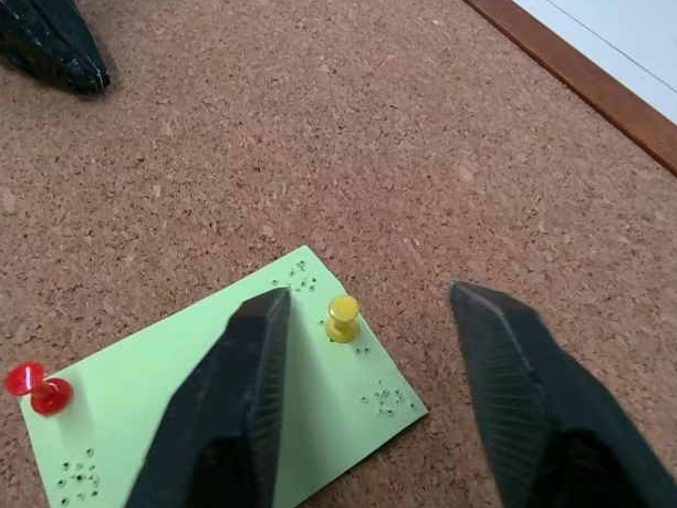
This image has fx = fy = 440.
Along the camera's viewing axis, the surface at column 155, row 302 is 10.7 cm out.
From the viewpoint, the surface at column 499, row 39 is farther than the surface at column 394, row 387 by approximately 7.9 cm.
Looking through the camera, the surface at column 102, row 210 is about 12.1 cm away.
